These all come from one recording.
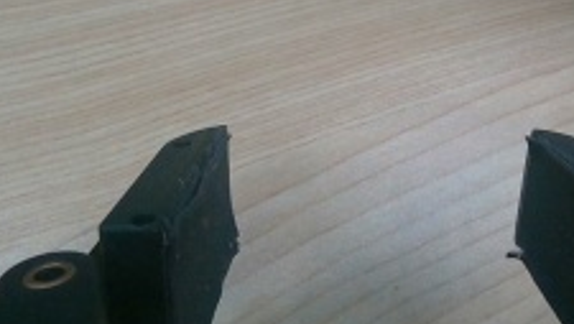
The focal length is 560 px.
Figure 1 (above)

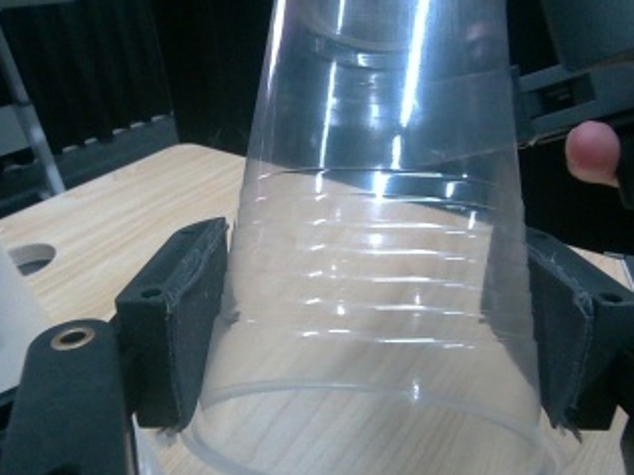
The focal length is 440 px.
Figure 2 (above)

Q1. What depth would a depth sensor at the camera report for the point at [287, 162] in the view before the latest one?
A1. It's roughly 5.7 in from the lens.

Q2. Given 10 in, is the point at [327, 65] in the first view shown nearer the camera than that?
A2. yes

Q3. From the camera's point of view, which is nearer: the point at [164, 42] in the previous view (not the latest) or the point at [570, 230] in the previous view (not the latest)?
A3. The point at [570, 230] in the previous view (not the latest), I think.

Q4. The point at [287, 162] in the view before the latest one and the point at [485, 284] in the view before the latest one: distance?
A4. My estimate is 2.2 in.

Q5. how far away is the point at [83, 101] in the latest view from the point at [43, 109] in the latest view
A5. The distance is about 7.2 in.

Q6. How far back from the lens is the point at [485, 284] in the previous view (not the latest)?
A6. Its depth is about 5.0 in.

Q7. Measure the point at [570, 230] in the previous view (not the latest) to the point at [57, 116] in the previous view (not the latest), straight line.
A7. ~5.0 in

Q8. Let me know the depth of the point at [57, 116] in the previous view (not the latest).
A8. Roughly 5.9 in from the viewpoint.

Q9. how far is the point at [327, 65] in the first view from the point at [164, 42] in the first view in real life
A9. Looks like 1.9 in.

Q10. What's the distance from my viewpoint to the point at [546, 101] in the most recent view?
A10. Somewhere near 5.2 in.

